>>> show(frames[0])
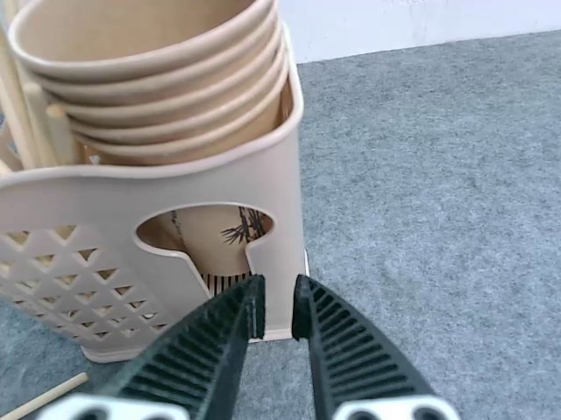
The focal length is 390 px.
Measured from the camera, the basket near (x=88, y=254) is 0.16 m away.
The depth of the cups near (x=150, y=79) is 0.09 m.
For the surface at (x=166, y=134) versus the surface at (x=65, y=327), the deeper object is the surface at (x=65, y=327).
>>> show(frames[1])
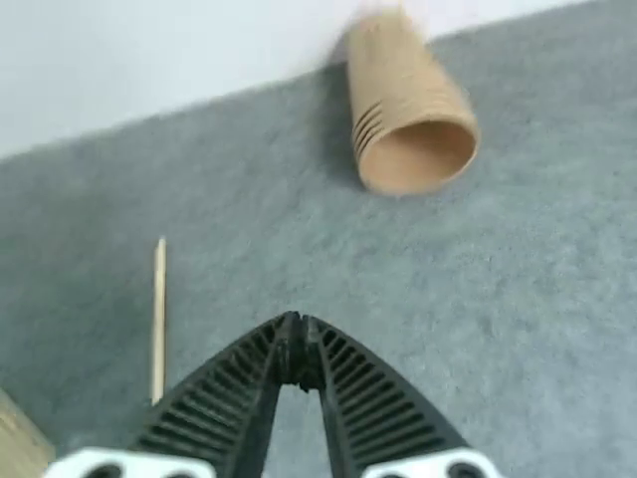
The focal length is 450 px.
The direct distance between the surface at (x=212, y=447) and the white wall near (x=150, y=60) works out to 0.29 m.
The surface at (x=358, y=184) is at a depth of 0.32 m.
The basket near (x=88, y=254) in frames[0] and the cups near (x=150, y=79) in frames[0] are 0.09 m apart.
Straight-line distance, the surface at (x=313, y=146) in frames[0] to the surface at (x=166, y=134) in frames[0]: 0.26 m.
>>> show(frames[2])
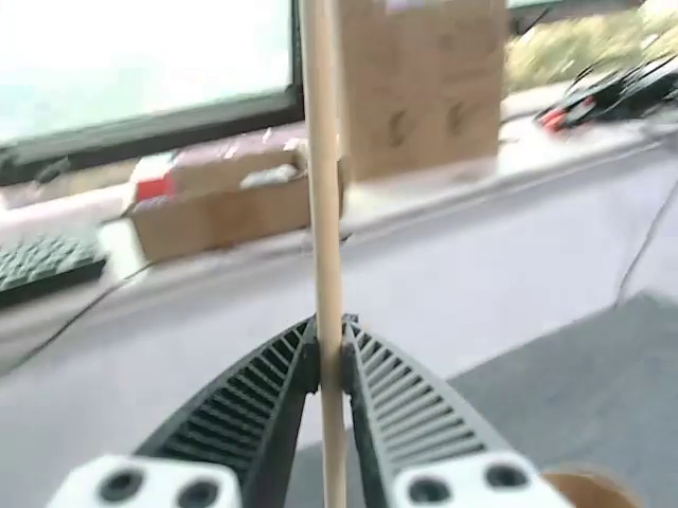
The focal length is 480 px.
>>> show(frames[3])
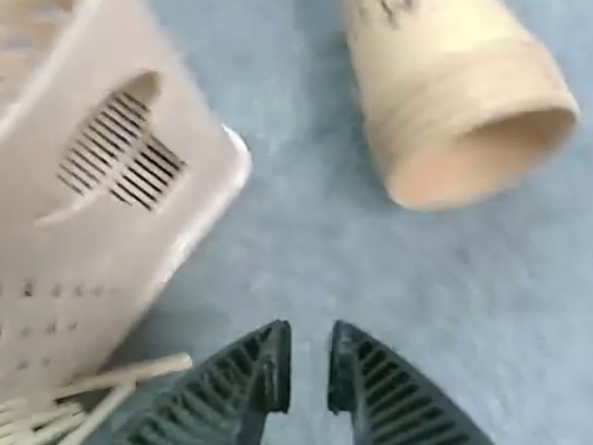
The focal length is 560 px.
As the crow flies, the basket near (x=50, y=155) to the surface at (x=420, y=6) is 0.13 m.
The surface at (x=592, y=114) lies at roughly 0.24 m from the camera.
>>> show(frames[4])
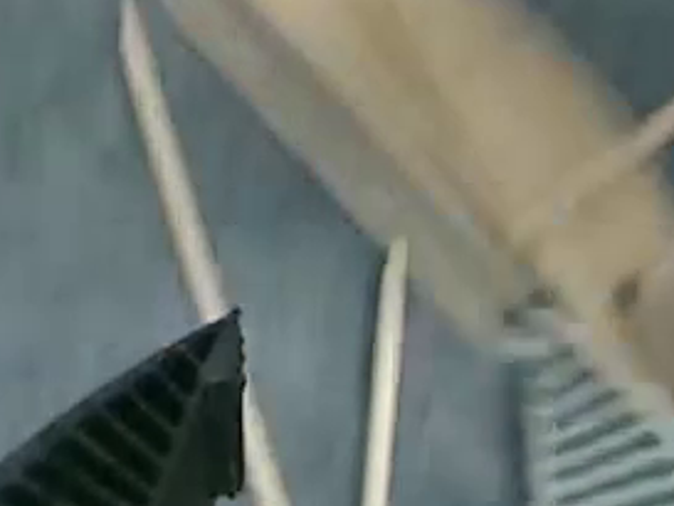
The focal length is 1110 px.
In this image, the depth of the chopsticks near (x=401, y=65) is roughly 0.31 m.
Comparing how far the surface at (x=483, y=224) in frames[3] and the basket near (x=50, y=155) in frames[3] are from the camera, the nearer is the basket near (x=50, y=155) in frames[3].
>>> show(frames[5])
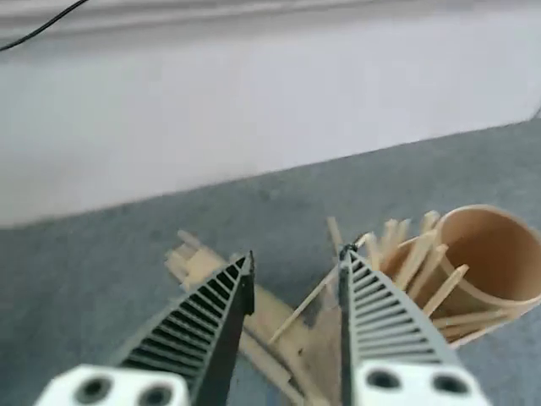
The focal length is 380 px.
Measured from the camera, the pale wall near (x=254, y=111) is 0.47 m away.
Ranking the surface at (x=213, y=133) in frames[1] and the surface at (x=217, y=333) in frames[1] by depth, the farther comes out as the surface at (x=213, y=133) in frames[1].
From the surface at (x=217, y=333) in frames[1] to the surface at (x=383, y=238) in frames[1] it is 0.13 m.
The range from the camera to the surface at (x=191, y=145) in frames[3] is 0.21 m.
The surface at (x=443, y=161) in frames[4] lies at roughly 0.30 m from the camera.
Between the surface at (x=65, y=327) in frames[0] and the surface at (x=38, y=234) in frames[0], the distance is 0.08 m.
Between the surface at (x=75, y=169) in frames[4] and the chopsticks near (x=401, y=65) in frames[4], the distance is 0.09 m.
